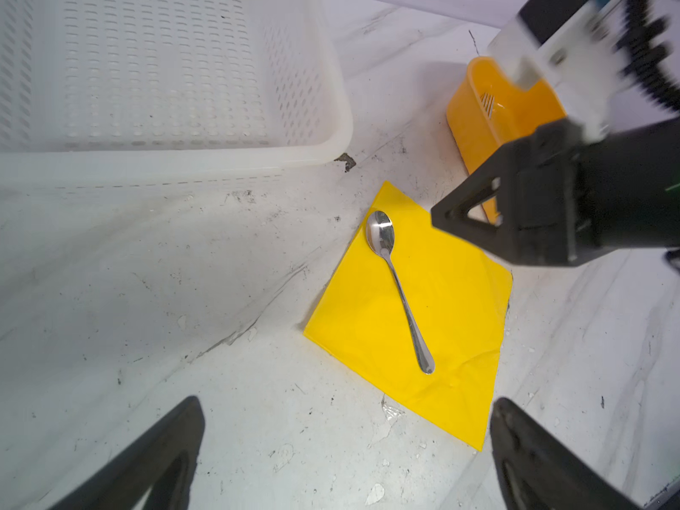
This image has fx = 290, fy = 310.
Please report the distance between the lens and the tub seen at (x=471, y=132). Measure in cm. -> The depth is 36.3 cm.
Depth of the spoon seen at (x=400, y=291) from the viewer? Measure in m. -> The spoon seen at (x=400, y=291) sits about 0.302 m away.
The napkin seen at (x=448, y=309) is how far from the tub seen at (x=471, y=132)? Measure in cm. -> It comes to 21.6 cm.
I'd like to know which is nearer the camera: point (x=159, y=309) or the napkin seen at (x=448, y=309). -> Point (x=159, y=309) is nearer.
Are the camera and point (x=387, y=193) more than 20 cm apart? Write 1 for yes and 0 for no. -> 1
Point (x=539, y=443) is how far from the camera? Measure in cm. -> 7.1 cm from the camera.
